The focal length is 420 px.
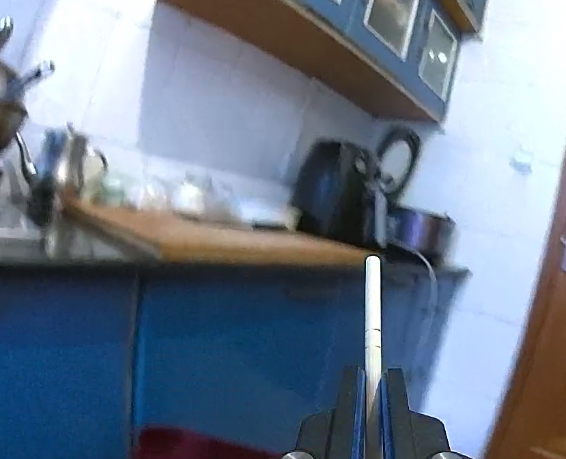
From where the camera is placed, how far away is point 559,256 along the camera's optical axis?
3.906 ft

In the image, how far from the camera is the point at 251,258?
0.630 meters

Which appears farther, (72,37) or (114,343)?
(72,37)

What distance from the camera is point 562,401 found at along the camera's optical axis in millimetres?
1117

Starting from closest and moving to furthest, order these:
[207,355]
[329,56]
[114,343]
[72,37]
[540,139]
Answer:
1. [114,343]
2. [207,355]
3. [72,37]
4. [329,56]
5. [540,139]

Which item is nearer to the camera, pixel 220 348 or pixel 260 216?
pixel 220 348

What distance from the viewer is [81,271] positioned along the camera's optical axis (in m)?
0.450

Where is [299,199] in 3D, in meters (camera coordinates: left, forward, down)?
(-0.046, 1.210, -0.086)

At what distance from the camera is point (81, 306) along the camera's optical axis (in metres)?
0.457

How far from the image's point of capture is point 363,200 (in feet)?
3.814

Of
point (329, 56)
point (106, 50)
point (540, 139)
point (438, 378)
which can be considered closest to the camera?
point (106, 50)

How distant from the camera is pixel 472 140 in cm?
146.0

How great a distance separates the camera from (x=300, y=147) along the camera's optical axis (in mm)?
1426

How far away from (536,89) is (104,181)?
1.450 m

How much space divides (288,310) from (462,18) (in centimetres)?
131.3

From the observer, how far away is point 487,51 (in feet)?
4.728

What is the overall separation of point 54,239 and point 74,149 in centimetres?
38.1

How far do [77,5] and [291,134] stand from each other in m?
0.811

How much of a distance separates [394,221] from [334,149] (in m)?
0.367

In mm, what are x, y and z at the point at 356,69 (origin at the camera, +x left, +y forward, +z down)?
(-199, 1183, -481)

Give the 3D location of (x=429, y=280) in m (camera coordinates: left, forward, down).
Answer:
(-0.435, 1.195, 0.151)

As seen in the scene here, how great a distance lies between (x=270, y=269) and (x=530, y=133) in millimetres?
1177

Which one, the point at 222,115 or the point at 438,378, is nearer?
the point at 222,115
